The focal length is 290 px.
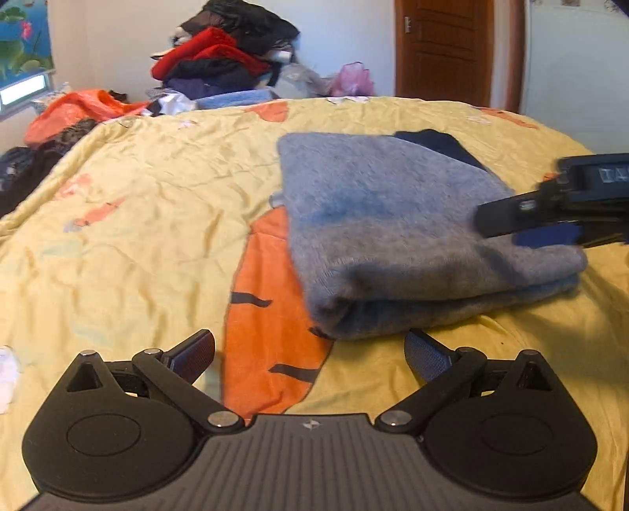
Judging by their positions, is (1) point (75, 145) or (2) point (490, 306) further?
(1) point (75, 145)

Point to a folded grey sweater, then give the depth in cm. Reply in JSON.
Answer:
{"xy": [393, 228], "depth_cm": 18.2}

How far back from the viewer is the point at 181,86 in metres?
1.288

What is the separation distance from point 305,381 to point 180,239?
0.159m

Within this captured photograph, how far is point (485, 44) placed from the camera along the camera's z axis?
5.233 ft

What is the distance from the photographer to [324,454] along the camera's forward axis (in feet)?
0.162

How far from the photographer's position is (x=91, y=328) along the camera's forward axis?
0.155m

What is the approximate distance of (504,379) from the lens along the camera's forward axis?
6.8 cm

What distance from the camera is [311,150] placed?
232mm

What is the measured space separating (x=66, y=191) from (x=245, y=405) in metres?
0.492

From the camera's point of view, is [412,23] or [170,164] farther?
[412,23]

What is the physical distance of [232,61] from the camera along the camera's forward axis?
51.65 inches

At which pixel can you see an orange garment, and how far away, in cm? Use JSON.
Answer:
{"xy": [79, 110], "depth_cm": 60.5}

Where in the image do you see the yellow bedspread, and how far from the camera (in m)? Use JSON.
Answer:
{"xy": [138, 236], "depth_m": 0.232}

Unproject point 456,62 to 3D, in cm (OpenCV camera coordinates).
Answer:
(118.9, -161.4, 175.3)

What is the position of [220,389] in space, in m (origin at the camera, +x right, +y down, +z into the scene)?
(-0.044, 0.063, 0.131)

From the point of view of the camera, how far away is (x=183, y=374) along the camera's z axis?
102 millimetres

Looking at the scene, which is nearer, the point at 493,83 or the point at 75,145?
the point at 75,145

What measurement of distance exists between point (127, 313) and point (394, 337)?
0.549 feet

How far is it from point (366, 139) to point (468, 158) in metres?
0.106

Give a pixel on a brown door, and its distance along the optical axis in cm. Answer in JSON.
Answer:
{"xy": [444, 51], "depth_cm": 170.8}
